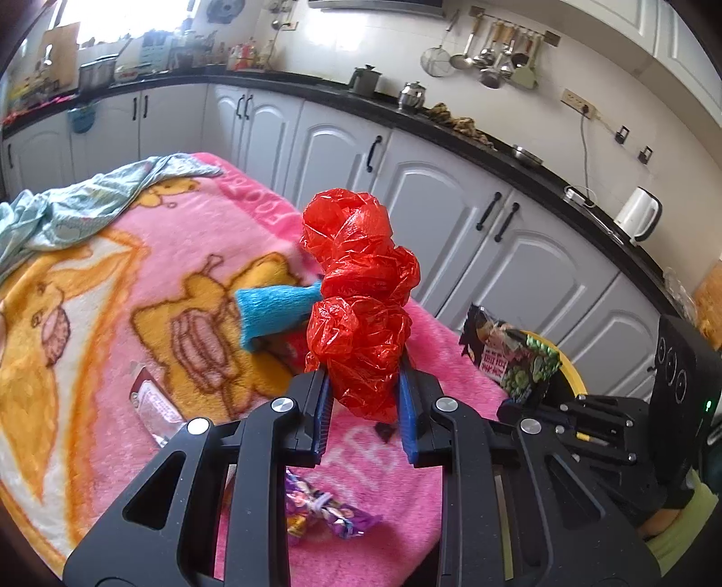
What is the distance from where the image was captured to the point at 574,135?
2.586 ft

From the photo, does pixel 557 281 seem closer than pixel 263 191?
No

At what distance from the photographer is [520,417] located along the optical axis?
15.4 cm

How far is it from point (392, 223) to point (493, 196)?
345mm

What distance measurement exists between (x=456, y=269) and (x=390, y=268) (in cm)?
77.0

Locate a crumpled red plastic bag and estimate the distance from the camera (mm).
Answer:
[361, 294], 114 mm

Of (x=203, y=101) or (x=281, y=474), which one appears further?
(x=203, y=101)

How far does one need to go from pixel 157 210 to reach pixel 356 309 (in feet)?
1.409

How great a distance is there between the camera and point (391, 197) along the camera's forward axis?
2.800 ft

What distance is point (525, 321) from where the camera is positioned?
2.467 ft

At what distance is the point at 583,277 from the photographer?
23.24 inches

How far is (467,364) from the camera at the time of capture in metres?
0.308

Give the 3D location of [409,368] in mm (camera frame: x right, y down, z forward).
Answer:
(18, 29, 97)

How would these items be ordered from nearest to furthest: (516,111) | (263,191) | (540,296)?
(263,191), (540,296), (516,111)

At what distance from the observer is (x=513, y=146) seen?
0.894 m

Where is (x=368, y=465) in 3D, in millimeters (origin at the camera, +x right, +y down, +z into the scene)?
(6, 146, 195)

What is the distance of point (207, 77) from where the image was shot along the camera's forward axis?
1.057 meters

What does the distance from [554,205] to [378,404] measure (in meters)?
0.716
